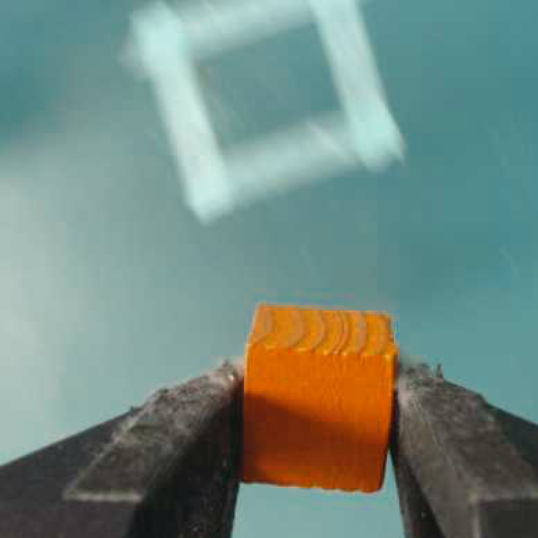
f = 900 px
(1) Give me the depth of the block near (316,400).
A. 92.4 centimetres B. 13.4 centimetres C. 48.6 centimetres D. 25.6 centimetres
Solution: B. 13.4 centimetres
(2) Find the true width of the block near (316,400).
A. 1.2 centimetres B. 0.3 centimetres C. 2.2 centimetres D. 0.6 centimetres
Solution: C. 2.2 centimetres
